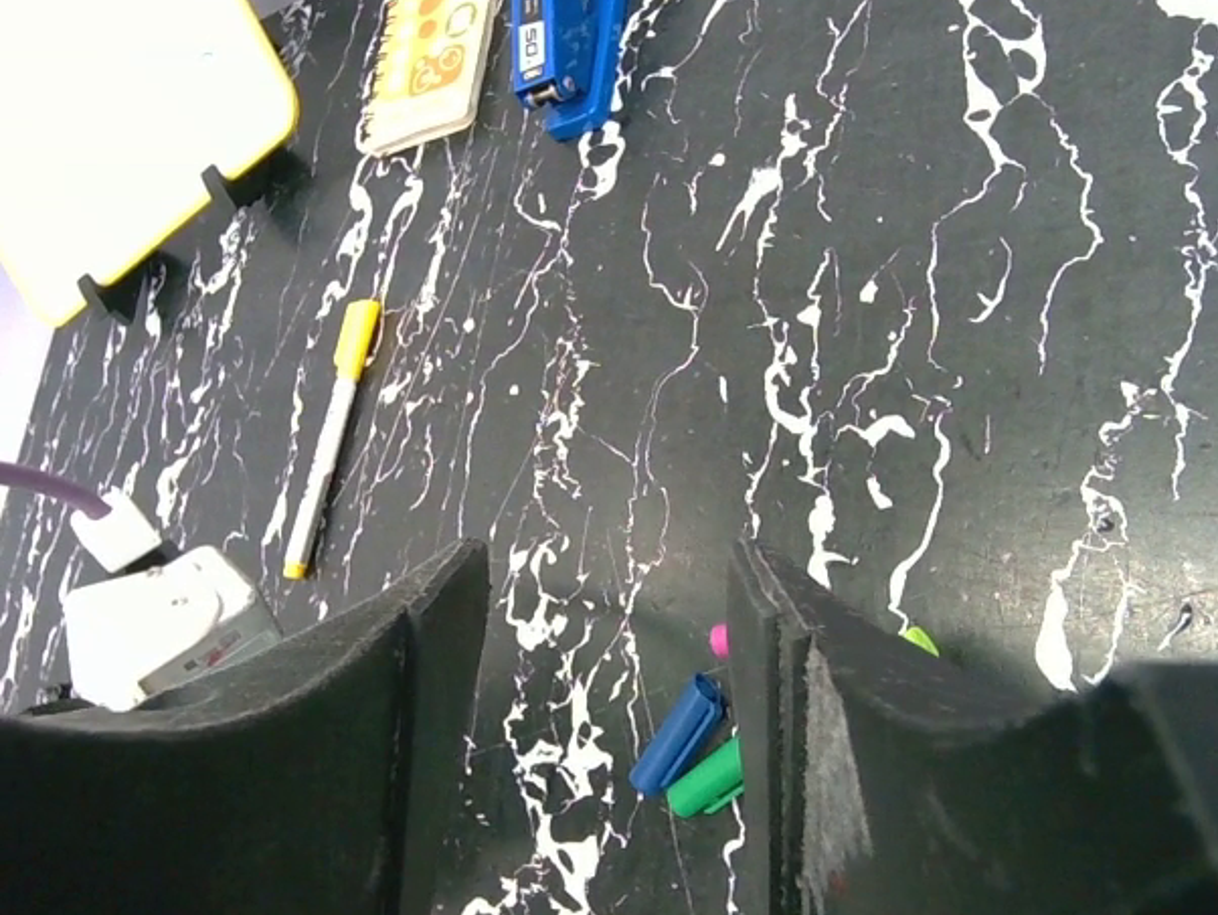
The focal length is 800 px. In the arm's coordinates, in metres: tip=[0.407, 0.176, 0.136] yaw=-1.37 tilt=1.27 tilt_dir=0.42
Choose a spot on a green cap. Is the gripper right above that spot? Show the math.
Green cap: pixel (703, 790)
Spot straight below the gripper: (837, 617)
Error right in the picture: about -0.044 m
Error up in the picture: about -0.051 m
Picture right, in the arm's axes = (cos(yaw), sin(yaw)) = (cos(-1.37), sin(-1.37)) = (0.199, -0.980)
Picture up, in the arm's axes = (-sin(yaw), cos(yaw)) = (0.980, 0.199)
Move = error right * picture right + error up * picture up = -0.044 * (0.199, -0.980) + (-0.051) * (0.980, 0.199) = (-0.059, 0.033) m
New position = tip + move = (0.407, 0.176) + (-0.059, 0.033) = (0.348, 0.209) m
Length of the move = sqrt((-0.059)^2 + 0.033^2) = 0.068 m
Lined up (within 0.02 m)? 0.068 >= 0.02, so no
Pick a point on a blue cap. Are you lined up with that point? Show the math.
Blue cap: pixel (694, 717)
Spot straight below the gripper: (837, 617)
Error right in the picture: about -0.046 m
Error up in the picture: about -0.029 m
Picture right, in the arm's axes = (cos(yaw), sin(yaw)) = (cos(-1.37), sin(-1.37)) = (0.199, -0.980)
Picture up, in the arm's axes = (-sin(yaw), cos(yaw)) = (0.980, 0.199)
Move = error right * picture right + error up * picture up = -0.046 * (0.199, -0.980) + (-0.029) * (0.980, 0.199) = (-0.038, 0.039) m
New position = tip + move = (0.407, 0.176) + (-0.038, 0.039) = (0.369, 0.215) m
Length of the move = sqrt((-0.038)^2 + 0.039^2) = 0.054 m
Lined up (within 0.02 m)? 0.054 >= 0.02, so no
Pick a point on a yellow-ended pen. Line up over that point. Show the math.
Yellow-ended pen: pixel (361, 314)
Spot straight below the gripper: (837, 617)
Error right in the picture: about -0.229 m
Error up in the picture: about 0.165 m
Picture right, in the arm's axes = (cos(yaw), sin(yaw)) = (cos(-1.37), sin(-1.37)) = (0.199, -0.980)
Picture up, in the arm's axes = (-sin(yaw), cos(yaw)) = (0.980, 0.199)
Move = error right * picture right + error up * picture up = -0.229 * (0.199, -0.980) + 0.165 * (0.980, 0.199) = (0.116, 0.257) m
New position = tip + move = (0.407, 0.176) + (0.116, 0.257) = (0.523, 0.433) m
Length of the move = sqrt(0.116^2 + 0.257^2) = 0.282 m
Lined up already (within 0.02 m)? 0.282 >= 0.02, so no
